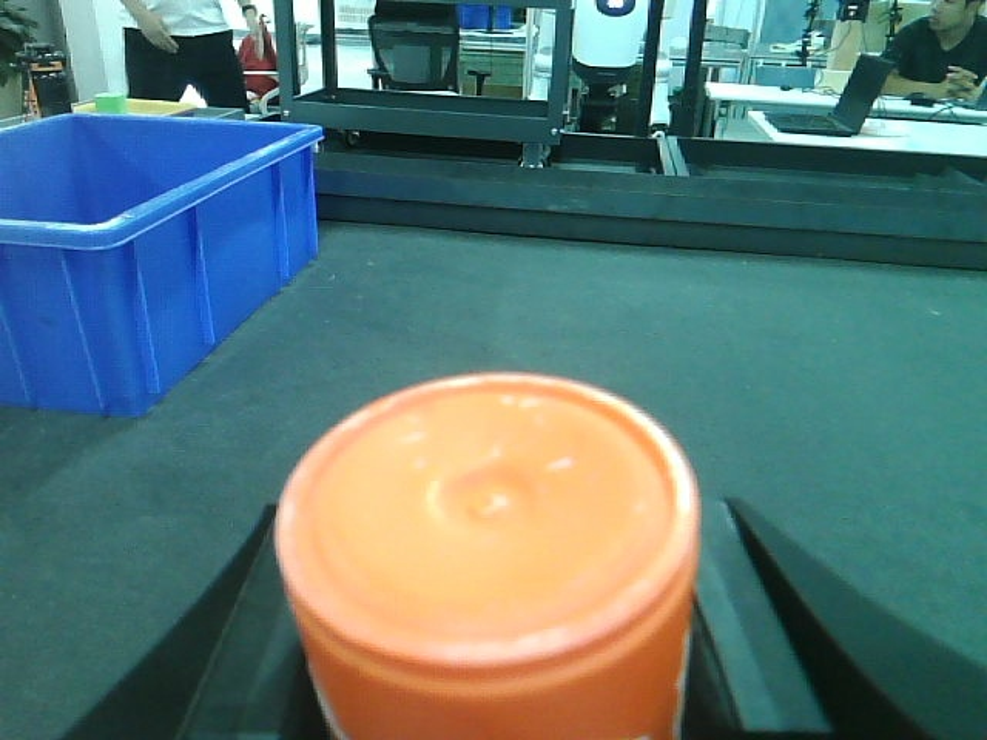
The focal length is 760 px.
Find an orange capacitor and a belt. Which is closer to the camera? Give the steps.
Orange capacitor: at (485, 507), depth ≈ 8.5 cm
Belt: at (771, 384), depth ≈ 74.0 cm
Depths: 8.5 < 74.0
Answer: orange capacitor
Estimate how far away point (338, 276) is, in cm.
96.2
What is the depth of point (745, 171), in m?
1.634
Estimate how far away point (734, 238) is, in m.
1.078
